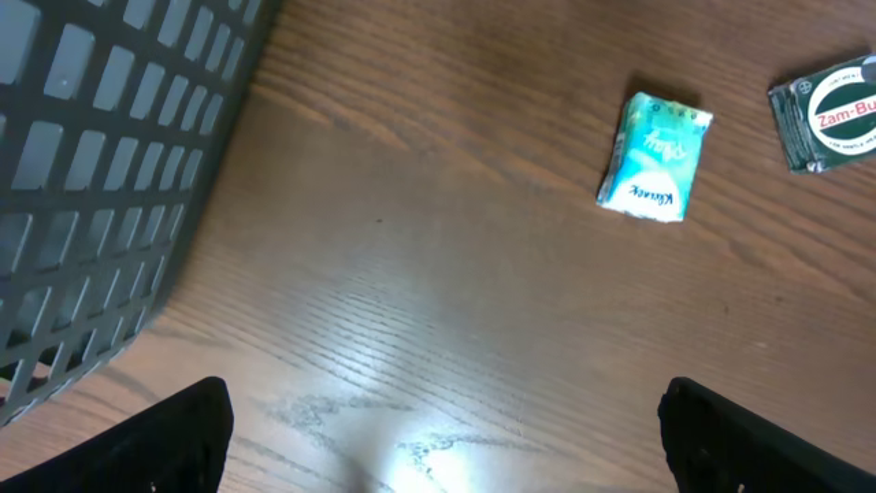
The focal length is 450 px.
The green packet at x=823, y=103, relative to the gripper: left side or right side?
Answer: right
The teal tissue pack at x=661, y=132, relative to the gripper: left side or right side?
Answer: right
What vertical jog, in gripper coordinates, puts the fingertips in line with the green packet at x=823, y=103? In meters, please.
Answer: 0.031 meters up
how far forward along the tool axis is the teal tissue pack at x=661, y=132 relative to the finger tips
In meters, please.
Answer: 0.215 meters
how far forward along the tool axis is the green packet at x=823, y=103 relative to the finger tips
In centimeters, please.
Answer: 22.8 centimeters
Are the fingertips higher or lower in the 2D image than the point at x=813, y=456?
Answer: higher
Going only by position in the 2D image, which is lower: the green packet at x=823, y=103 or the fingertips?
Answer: the fingertips
